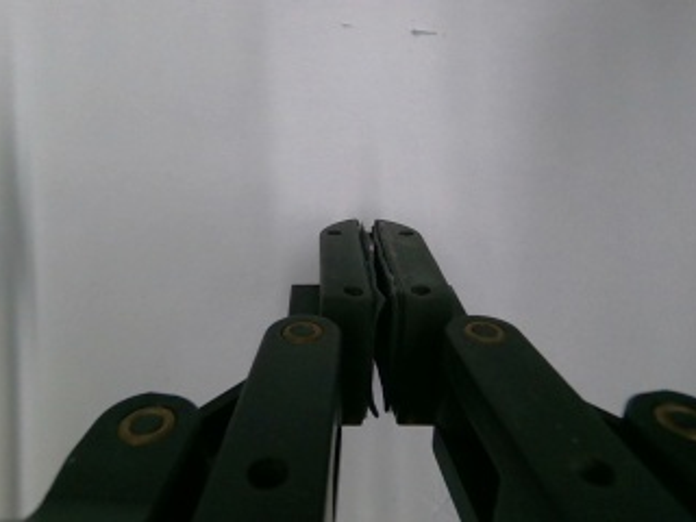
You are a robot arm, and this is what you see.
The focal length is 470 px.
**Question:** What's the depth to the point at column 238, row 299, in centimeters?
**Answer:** Approx. 11.7cm

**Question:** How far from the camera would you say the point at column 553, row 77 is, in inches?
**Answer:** Approx. 4.8in

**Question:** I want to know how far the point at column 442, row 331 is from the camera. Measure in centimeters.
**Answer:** Approx. 7.4cm

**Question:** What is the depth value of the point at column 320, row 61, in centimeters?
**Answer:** Approx. 11.9cm

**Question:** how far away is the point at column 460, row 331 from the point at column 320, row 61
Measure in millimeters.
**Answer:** Approx. 81mm

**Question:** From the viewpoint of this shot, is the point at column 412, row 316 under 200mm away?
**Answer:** Yes

